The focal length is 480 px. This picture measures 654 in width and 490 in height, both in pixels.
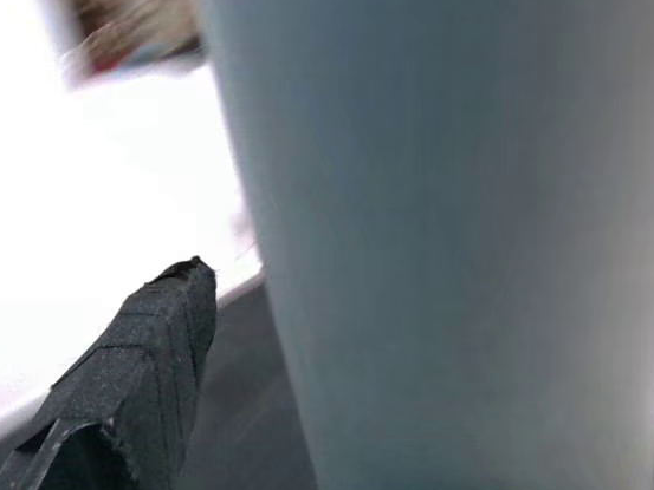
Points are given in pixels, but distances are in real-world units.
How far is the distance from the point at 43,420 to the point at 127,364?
12 mm

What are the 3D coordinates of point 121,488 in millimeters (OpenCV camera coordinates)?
(-27, 32, 64)

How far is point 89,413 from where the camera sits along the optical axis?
0.061 meters

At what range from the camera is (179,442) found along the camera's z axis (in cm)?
7.6

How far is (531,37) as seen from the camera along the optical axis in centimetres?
6.3

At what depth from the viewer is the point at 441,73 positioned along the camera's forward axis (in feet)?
0.198

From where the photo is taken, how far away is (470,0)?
0.058 metres

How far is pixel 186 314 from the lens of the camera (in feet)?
0.274

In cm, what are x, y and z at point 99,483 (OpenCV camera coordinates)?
(-3.0, 3.1, 6.2)

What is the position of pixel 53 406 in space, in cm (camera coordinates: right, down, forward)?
(-3.6, 2.1, 6.2)

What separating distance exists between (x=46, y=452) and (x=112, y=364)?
13 millimetres

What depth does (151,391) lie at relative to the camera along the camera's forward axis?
6.9 centimetres

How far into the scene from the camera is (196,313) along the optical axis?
0.089m

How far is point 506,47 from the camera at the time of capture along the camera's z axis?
0.061m
